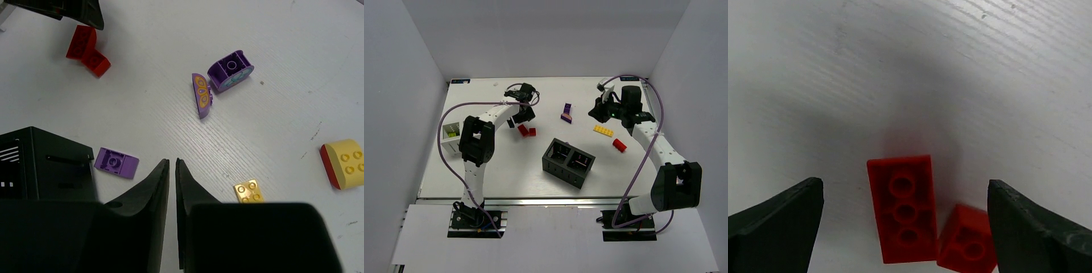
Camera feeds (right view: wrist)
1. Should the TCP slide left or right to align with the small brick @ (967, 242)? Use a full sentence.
In the photo, the small brick @ (967, 242) is found to the right of the gripper.
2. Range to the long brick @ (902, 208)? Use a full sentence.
The distance from the camera to the long brick @ (902, 208) is 179 mm.
